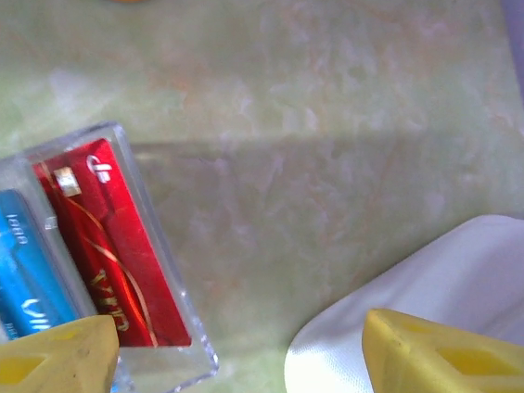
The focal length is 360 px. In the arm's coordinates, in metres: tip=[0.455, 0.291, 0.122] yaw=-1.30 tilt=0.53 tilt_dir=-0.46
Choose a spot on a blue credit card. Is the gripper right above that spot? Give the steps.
Blue credit card: at (8, 262)
Going straight down, the gripper lands at: (165, 251)
Offset right in the image ≈ -0.067 m
Offset up in the image ≈ 0.008 m (measured in the arm's xy plane; from this camera angle, the point appears below the landing spot)
Image right, in the arm's axes = (cos(yaw), sin(yaw)) = (cos(-1.30), sin(-1.30)) = (0.267, -0.964)
Image up, in the arm's axes = (-sin(yaw), cos(yaw)) = (0.964, 0.267)
Move = offset right × image right + offset up × image up = -0.067 × (0.267, -0.964) + 0.008 × (0.964, 0.267) = (-0.010, 0.067) m
New position = tip + move = (0.455, 0.291) + (-0.010, 0.067) = (0.445, 0.358) m
Distance to move = √((-0.010)² + 0.067²) = 0.068 m
Lined up (within 0.02 m)? 0.068 ≥ 0.02, so no
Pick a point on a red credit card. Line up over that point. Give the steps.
Red credit card: at (115, 244)
Going straight down, the gripper lands at: (165, 251)
Offset right in the image ≈ -0.028 m
Offset up in the image ≈ 0.015 m
Image right, in the arm's axes = (cos(yaw), sin(yaw)) = (cos(-1.30), sin(-1.30)) = (0.267, -0.964)
Image up, in the arm's axes = (-sin(yaw), cos(yaw)) = (0.964, 0.267)
Move = offset right × image right + offset up × image up = -0.028 × (0.267, -0.964) + 0.015 × (0.964, 0.267) = (0.007, 0.031) m
New position = tip + move = (0.455, 0.291) + (0.007, 0.031) = (0.462, 0.322) m
Distance to move = √(0.007² + 0.031²) = 0.032 m
Lined up before the move (within 0.02 m)? 0.032 ≥ 0.02, so no
